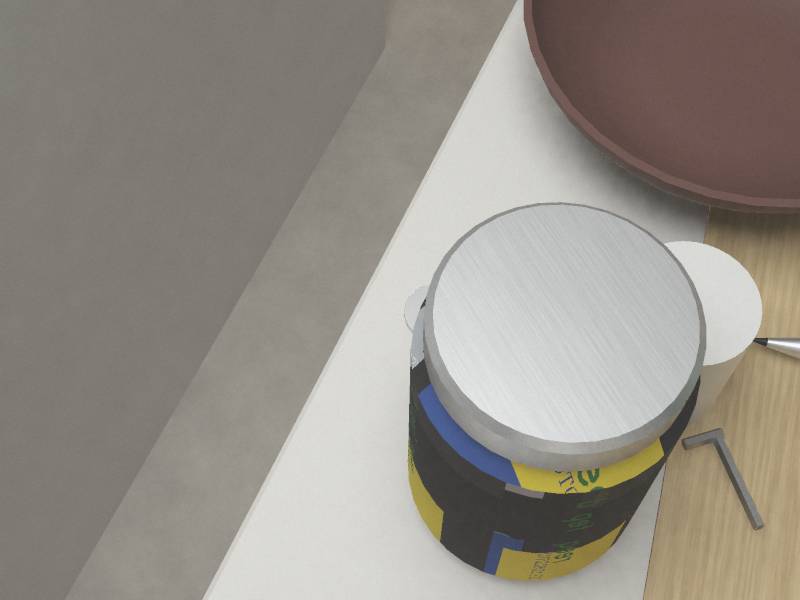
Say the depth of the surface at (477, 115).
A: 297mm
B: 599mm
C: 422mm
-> C
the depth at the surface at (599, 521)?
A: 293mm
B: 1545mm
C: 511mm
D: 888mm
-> A
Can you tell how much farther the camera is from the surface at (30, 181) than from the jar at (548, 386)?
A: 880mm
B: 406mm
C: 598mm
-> C
